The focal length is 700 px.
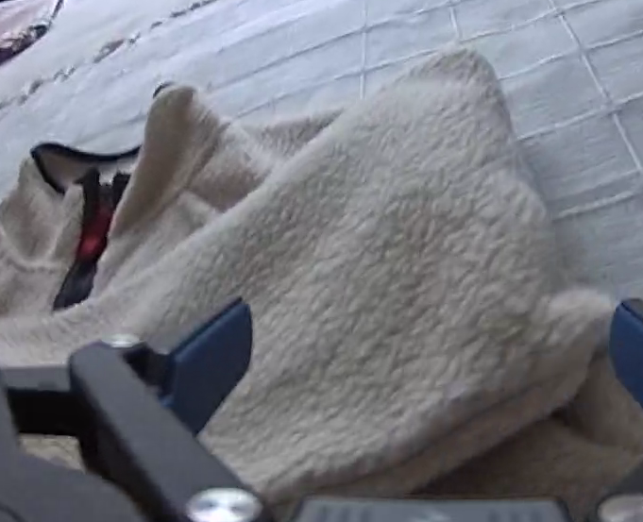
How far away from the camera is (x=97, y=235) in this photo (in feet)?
1.412

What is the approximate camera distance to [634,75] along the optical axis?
332 millimetres

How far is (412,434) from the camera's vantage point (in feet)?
0.565

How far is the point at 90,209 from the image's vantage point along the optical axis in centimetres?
44.5

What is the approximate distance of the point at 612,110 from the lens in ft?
1.055

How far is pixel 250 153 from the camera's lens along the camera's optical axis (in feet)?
1.290

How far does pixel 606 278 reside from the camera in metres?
0.252

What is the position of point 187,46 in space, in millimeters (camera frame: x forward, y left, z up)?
(677, 140, 211)

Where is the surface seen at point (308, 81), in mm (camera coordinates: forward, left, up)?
(493, 11, 128)

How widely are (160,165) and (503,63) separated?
0.220 m

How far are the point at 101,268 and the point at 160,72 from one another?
312mm

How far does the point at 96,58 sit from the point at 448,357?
2.427 feet

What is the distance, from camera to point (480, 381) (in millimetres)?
172

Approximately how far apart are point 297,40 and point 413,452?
44.9 cm

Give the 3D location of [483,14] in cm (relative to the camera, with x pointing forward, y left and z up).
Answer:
(46.3, -11.3, 17.3)

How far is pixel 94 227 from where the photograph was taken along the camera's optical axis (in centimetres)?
43.5

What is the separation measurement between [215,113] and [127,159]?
11.0 centimetres
